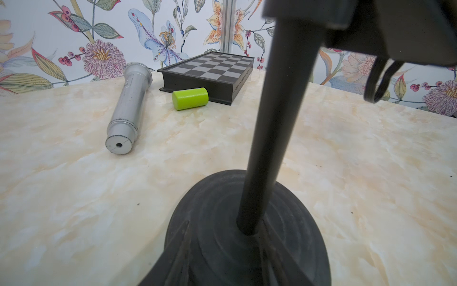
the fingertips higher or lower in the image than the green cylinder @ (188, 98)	lower
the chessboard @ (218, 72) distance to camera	35.7 cm
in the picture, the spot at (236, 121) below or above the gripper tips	above
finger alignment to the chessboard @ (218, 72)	left by 1.8 cm, then up by 5.2 cm
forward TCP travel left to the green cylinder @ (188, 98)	20.5 cm
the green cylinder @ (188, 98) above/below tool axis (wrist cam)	up by 2.4 cm
